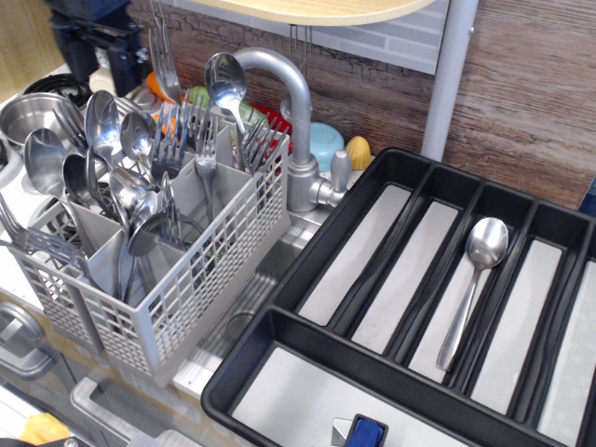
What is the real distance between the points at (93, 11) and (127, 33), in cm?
2.9
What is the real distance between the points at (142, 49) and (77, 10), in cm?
5.8
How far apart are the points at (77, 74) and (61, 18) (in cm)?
5.1
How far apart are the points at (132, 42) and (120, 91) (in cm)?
5.0
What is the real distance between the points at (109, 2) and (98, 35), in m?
0.03
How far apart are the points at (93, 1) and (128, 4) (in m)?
0.04
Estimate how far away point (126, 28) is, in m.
0.45
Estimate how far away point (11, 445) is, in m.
0.25
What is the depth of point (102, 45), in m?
0.47
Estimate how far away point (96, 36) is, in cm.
47.3
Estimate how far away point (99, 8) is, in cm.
45.4
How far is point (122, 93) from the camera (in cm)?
49.0
